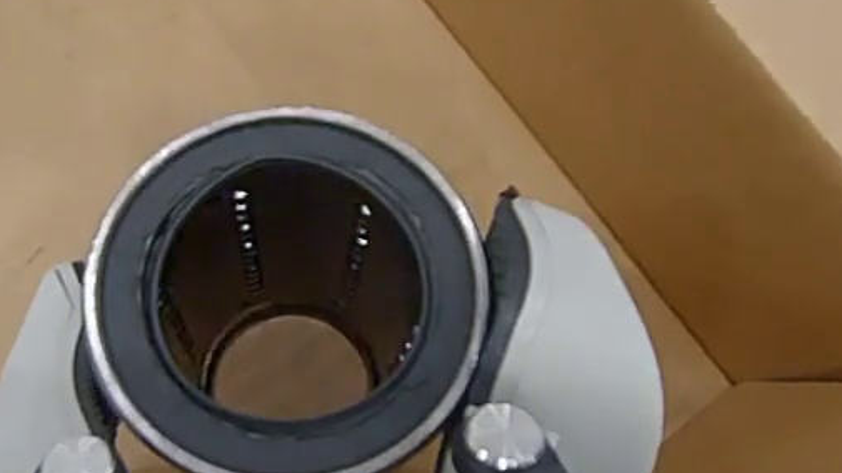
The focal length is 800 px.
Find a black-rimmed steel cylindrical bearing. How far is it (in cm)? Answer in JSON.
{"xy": [274, 214], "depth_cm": 12.2}
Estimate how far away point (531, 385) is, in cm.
9.7
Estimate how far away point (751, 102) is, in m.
0.120
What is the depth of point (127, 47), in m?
0.186
